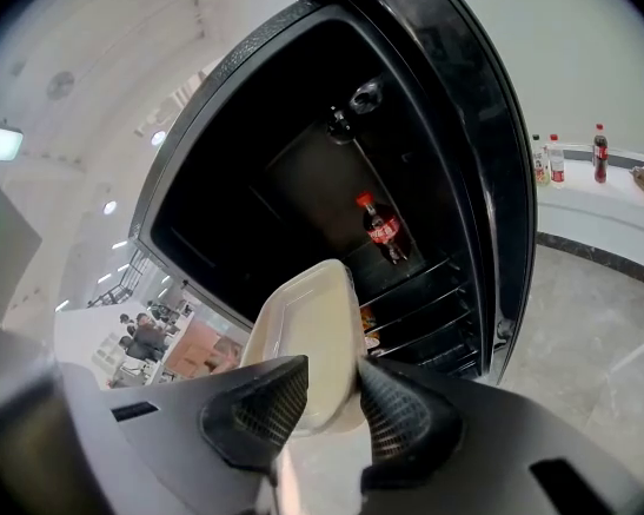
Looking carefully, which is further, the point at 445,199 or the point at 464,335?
the point at 464,335

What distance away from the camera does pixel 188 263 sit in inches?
9.19

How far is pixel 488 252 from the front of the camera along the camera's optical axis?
16.3cm

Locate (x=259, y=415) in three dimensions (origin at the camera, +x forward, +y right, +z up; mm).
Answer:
(58, -28, -67)

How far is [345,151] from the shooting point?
41.7cm

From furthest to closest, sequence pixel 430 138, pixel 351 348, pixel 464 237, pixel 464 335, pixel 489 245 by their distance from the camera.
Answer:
1. pixel 464 335
2. pixel 464 237
3. pixel 489 245
4. pixel 430 138
5. pixel 351 348

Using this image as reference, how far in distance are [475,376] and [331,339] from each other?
90.2 centimetres

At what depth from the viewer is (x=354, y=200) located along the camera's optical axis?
482 mm

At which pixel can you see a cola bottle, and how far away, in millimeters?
[380, 225], 323 millimeters

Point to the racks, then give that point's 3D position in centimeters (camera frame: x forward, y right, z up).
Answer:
(427,302), at (34.8, 23.3, -9.7)

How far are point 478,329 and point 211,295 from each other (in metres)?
0.54

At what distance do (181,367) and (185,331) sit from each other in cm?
51.6

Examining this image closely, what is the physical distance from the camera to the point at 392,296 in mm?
376

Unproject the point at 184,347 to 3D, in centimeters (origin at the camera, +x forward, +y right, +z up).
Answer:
(163.7, -160.8, -100.1)

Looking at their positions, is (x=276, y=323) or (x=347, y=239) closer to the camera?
(x=276, y=323)

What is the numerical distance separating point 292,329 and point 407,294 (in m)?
0.29

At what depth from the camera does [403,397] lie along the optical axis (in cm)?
5.9

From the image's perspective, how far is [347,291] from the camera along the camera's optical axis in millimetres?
140

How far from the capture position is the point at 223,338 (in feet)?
6.92
